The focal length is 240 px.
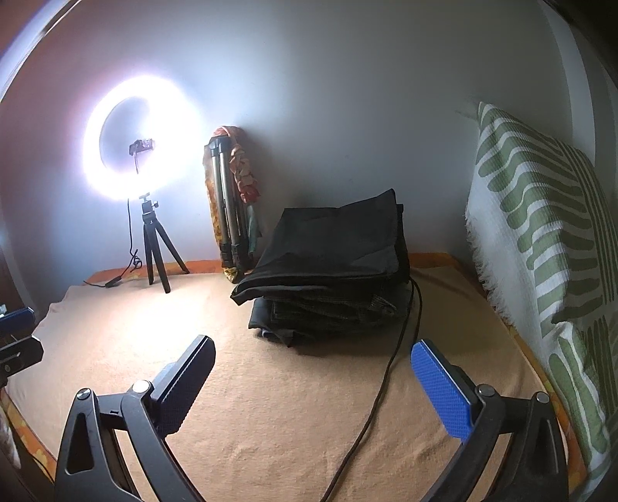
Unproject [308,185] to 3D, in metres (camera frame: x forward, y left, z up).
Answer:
(0.502, 0.004, 0.169)

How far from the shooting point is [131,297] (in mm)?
442

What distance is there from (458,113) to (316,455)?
692mm

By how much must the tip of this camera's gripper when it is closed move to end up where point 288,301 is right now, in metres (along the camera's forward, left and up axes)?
(0.182, 0.030, -0.012)

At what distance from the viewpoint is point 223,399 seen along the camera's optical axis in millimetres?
251

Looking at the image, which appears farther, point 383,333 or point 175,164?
point 175,164

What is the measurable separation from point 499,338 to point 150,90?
2.896 feet

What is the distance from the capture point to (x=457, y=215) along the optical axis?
1.714ft

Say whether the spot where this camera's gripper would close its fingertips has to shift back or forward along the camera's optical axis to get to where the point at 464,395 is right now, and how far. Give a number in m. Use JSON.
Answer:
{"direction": "back", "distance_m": 0.070}

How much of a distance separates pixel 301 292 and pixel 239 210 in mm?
259

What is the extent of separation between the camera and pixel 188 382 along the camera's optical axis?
7.5 centimetres

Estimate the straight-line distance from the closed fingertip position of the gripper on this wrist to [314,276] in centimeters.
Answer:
16.6

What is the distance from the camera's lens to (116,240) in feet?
1.84

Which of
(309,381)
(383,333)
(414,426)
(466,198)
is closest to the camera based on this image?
(414,426)

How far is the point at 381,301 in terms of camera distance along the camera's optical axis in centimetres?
28.2

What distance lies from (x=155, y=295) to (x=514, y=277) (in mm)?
738

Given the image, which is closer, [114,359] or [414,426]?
[414,426]

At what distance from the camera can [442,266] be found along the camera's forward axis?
1.623ft

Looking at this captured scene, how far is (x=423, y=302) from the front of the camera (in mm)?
392

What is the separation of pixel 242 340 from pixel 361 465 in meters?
0.25

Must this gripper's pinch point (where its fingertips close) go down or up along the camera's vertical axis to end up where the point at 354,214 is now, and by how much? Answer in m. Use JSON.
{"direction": "up", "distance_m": 0.123}

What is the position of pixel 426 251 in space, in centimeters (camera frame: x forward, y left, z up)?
(57.4, -30.4, 3.1)

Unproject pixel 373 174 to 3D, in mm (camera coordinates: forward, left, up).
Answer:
(487, -139, 195)

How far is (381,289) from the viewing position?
283mm

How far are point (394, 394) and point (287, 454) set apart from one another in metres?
0.14

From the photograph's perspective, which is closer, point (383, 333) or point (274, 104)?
point (383, 333)

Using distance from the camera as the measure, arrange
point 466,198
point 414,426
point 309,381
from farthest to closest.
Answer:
1. point 466,198
2. point 309,381
3. point 414,426
